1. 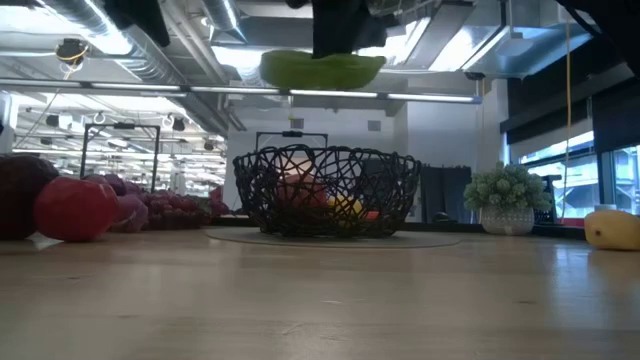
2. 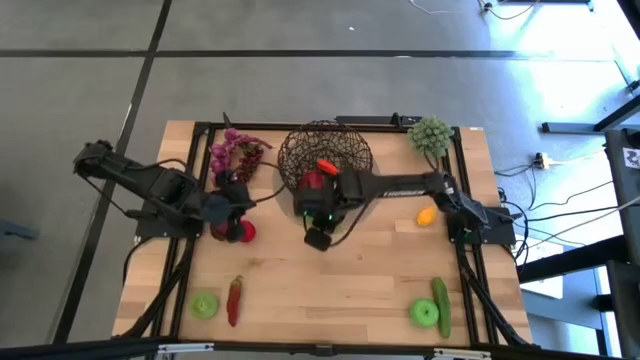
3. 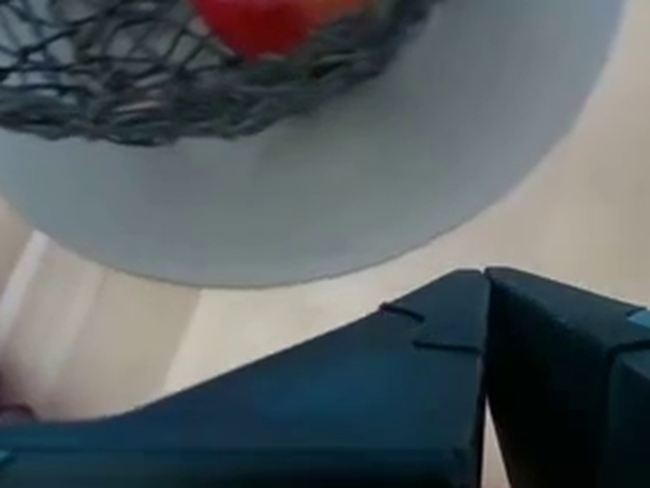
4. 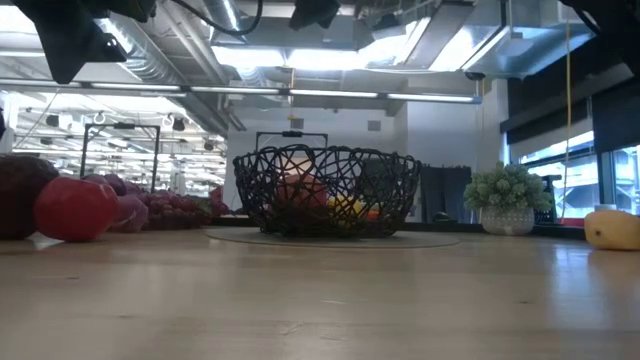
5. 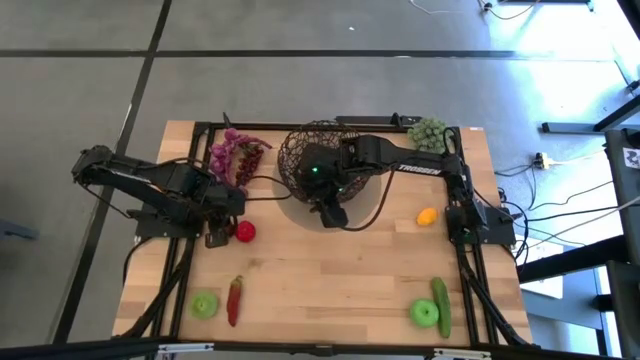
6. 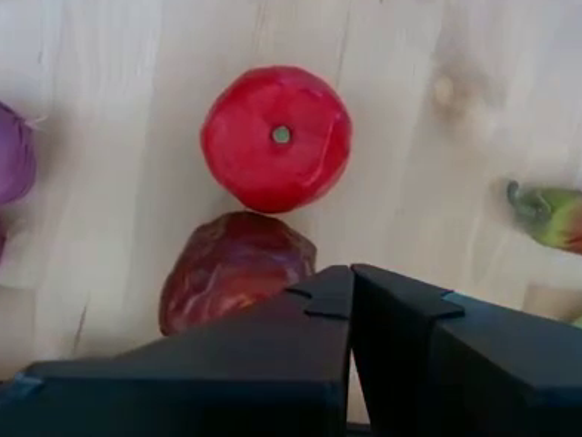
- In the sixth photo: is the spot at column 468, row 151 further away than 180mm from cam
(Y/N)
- Y
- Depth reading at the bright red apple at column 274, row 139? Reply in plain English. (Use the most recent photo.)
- The z-distance from the camera to the bright red apple at column 274, row 139 is 204mm.
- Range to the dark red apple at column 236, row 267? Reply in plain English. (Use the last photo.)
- The dark red apple at column 236, row 267 appears at a camera distance of 195mm.
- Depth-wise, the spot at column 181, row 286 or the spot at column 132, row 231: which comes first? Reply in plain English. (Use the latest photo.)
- Between the spot at column 132, row 231 and the spot at column 181, row 286, the nearer to the camera turns out to be the spot at column 181, row 286.
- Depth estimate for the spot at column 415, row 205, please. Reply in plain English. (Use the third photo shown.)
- The image puts the spot at column 415, row 205 at a depth of 352mm.
